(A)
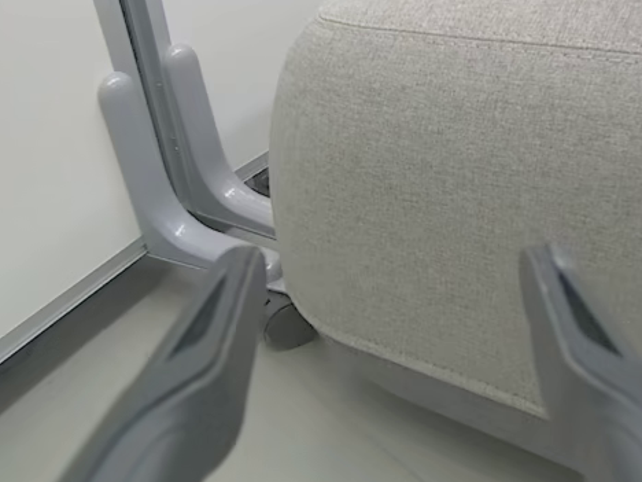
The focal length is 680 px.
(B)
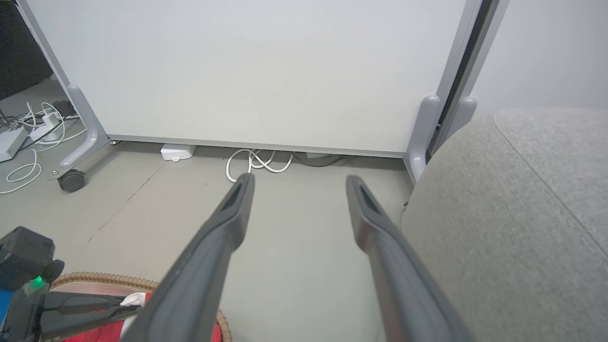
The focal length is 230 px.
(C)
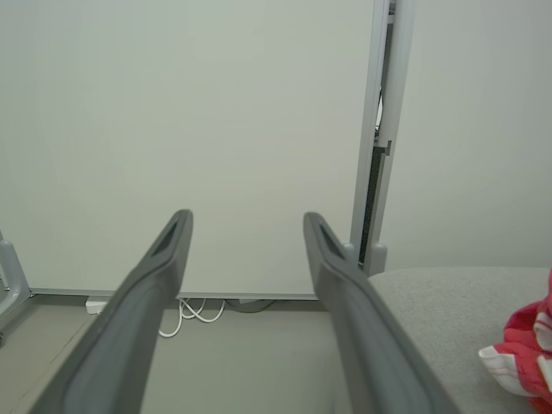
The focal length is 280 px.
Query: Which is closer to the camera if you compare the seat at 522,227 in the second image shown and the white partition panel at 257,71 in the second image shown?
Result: The seat.
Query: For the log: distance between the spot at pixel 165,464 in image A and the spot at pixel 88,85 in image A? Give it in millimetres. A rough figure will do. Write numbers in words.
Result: Five hundred seventy-nine millimetres.
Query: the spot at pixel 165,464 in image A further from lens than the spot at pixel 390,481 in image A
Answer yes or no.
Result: No.
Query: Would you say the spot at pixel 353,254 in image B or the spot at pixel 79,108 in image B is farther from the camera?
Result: The spot at pixel 79,108 in image B.
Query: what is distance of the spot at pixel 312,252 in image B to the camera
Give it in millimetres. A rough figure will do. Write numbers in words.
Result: Four hundred ninety-three millimetres.
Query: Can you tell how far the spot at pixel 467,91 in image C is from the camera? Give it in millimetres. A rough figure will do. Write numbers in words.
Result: Six hundred six millimetres.
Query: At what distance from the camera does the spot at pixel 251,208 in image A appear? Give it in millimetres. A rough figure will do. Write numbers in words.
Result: Seven hundred thirty-six millimetres.
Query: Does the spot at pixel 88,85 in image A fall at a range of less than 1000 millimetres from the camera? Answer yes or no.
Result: Yes.
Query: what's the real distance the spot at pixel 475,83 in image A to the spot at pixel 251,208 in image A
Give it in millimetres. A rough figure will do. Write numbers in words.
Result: Four hundred thirty-four millimetres.
